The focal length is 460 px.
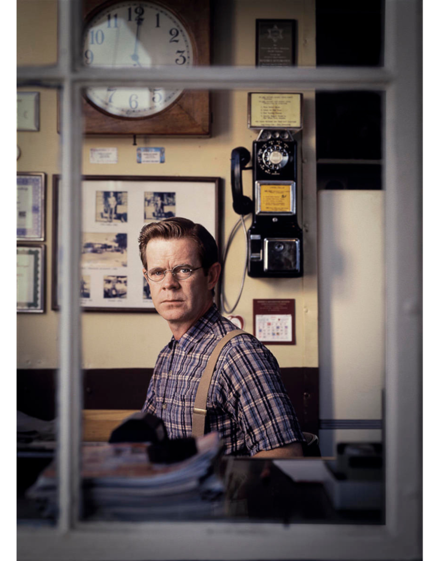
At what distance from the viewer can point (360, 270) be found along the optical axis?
8.39ft

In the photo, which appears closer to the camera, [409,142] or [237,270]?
[409,142]

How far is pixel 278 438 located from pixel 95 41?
7.17ft

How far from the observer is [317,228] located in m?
2.56

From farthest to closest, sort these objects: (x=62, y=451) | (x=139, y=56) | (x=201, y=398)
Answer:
(x=139, y=56)
(x=201, y=398)
(x=62, y=451)

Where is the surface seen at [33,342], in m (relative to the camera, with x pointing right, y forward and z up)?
(-1.03, 2.55, -0.34)

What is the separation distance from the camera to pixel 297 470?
3.88ft

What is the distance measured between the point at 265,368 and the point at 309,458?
12.1 inches

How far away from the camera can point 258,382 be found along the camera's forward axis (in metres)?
1.45

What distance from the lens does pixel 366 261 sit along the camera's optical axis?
8.39ft

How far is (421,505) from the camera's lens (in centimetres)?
83

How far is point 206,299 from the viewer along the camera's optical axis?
5.80 ft

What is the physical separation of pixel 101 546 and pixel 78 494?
10cm

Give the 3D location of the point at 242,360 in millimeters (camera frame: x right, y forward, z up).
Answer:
(75, 1495, -258)

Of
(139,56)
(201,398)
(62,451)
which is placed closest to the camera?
(62,451)

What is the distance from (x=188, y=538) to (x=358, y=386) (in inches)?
73.9

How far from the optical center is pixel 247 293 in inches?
101

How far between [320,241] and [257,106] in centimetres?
81

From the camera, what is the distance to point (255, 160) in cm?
247

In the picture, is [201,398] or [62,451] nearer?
[62,451]

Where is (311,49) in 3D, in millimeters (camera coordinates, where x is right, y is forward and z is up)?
(501, 2512, 1256)

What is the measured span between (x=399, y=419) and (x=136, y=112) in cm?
214

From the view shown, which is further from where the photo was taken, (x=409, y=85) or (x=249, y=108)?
(x=249, y=108)
